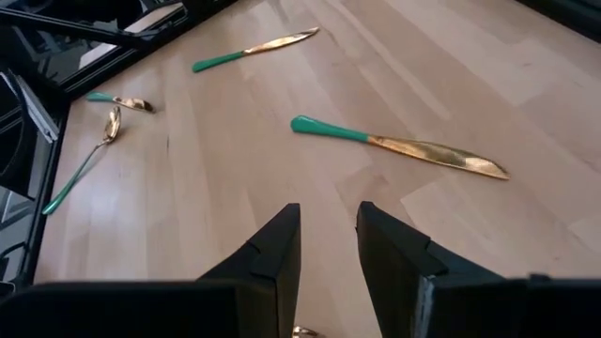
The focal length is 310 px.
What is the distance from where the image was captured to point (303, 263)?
28.4 cm

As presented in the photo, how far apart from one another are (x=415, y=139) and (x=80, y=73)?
0.712m

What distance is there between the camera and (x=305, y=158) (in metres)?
0.346

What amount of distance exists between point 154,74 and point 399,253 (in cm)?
62.4

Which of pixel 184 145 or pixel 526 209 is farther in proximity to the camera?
pixel 184 145

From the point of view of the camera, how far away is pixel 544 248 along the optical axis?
223mm

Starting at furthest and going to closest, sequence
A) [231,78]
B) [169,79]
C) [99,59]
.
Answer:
1. [99,59]
2. [169,79]
3. [231,78]

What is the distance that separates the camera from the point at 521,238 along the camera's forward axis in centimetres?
23.1

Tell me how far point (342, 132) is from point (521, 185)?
0.563ft

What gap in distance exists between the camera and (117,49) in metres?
0.638

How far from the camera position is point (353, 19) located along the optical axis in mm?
445

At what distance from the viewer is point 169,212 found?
0.382 meters

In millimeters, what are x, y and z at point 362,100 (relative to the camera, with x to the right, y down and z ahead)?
(73, -80, 359)

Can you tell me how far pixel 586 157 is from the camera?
0.800ft

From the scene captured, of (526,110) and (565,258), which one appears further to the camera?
(526,110)

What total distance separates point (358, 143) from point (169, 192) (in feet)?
0.823

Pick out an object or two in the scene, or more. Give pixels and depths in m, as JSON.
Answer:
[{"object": "knife", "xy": [404, 145], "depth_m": 0.307}]

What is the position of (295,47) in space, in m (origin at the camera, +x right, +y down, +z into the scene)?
(-0.007, -0.184, 0.461)
